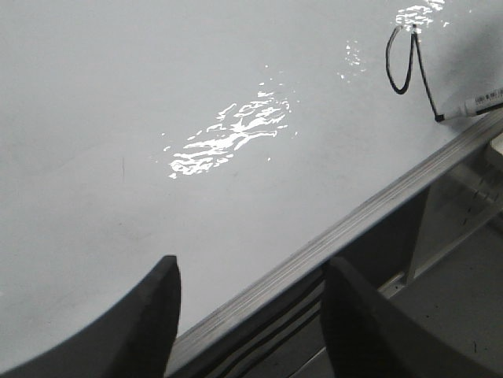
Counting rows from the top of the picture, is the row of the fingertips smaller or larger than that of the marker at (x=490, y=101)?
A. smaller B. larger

B.

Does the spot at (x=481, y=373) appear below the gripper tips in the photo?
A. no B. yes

B.

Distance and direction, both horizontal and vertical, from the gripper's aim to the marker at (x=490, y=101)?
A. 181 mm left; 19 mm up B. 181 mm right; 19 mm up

B.

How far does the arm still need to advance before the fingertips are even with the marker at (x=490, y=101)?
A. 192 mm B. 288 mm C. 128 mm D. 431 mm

A.

